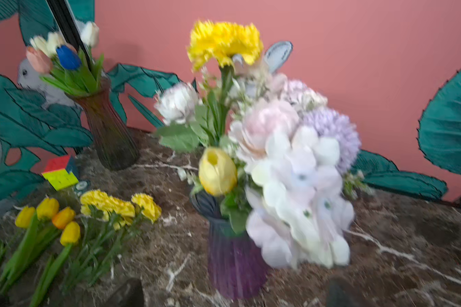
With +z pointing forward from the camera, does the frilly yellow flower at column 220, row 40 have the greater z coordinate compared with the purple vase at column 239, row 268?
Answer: No
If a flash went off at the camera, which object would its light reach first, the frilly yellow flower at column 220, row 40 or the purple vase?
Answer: The frilly yellow flower
